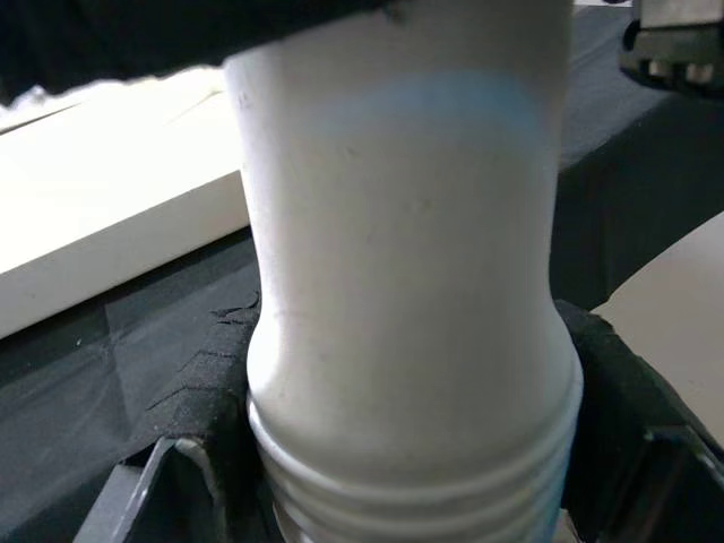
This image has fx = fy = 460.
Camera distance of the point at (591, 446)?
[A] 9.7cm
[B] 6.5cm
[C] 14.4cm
[B] 6.5cm
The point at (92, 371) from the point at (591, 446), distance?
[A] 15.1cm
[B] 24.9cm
[B] 24.9cm
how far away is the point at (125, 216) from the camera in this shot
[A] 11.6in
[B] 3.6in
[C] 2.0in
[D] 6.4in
[A] 11.6in
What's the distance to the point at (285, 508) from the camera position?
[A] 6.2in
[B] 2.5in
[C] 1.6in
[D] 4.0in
[B] 2.5in
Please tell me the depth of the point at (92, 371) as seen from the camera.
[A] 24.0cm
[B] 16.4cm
[A] 24.0cm
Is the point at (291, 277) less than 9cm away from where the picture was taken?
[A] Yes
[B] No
[A] Yes
